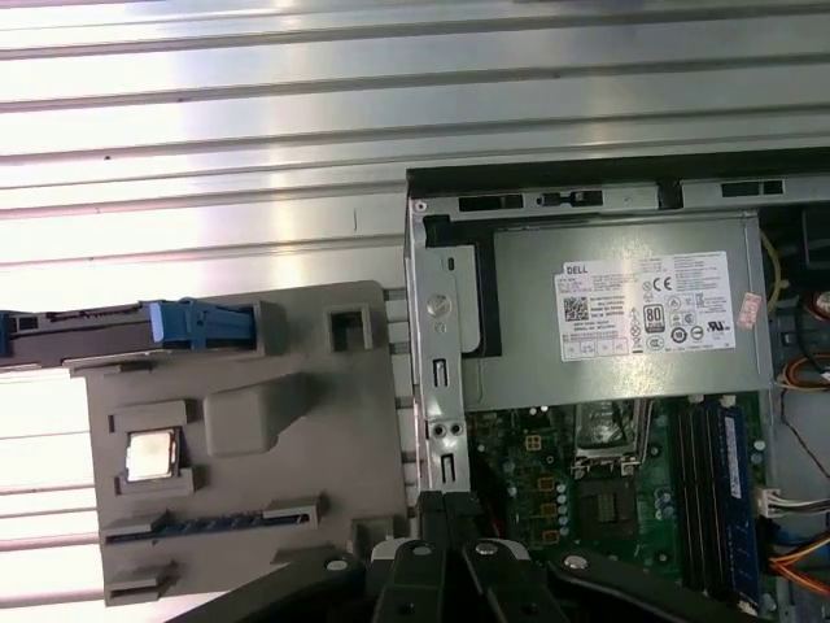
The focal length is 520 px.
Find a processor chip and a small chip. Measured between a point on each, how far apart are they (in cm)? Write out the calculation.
Processor chip: pixel (151, 448), depth ≈ 35.5 cm
Small chip: pixel (546, 483), depth ≈ 35.3 cm
Offset across the image ≈ 27.5 cm
Depth offset = 35.5 - 35.3 = 0.2 cm
Straight-line distance = √(offset across the image² + depth offset²) = √(27.5² + 0.2²) = 27.5 cm
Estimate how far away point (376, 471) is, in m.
0.367
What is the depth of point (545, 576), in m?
0.103
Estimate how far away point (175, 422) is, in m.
0.356
